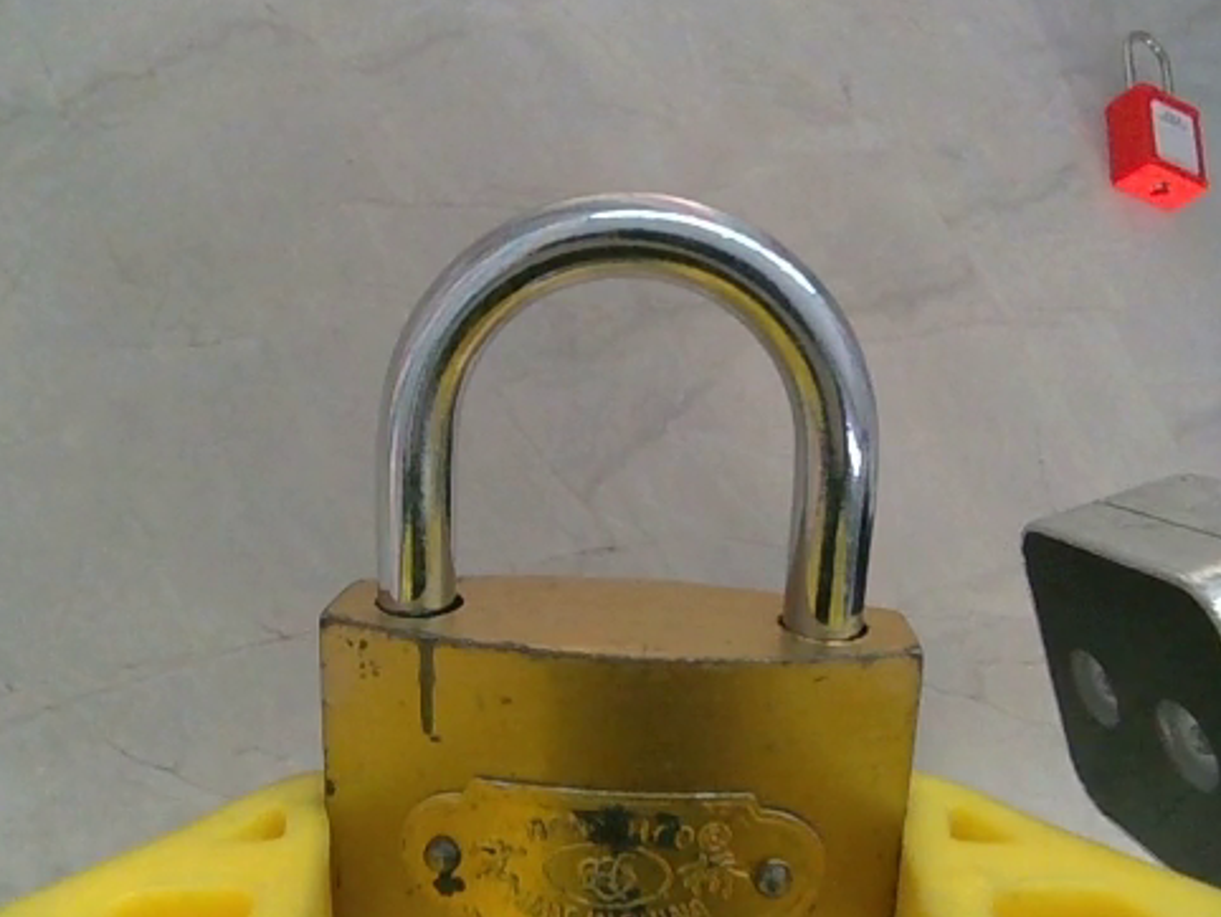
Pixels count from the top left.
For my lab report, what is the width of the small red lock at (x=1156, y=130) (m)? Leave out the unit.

0.042

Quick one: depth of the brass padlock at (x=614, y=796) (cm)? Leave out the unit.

7.2

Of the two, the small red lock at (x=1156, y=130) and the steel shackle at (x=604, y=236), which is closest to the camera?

steel shackle

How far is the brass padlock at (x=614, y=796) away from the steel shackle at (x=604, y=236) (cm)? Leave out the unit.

4.1

